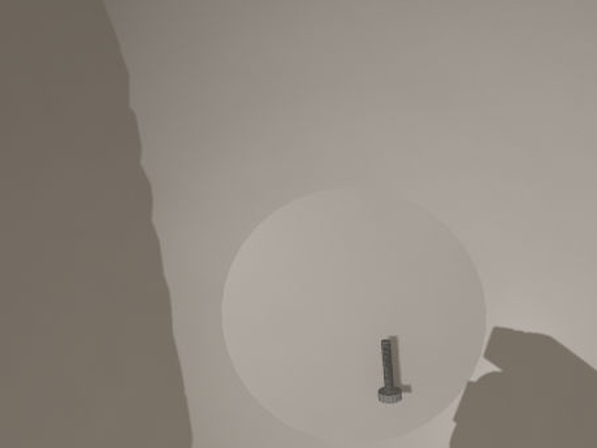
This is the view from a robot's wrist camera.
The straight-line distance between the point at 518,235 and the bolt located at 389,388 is 5.9cm.
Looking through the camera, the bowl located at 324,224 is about 17.4cm away.
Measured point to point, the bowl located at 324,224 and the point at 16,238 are 8.1cm apart.
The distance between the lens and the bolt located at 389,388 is 17.4cm.
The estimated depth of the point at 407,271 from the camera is 17.3cm.
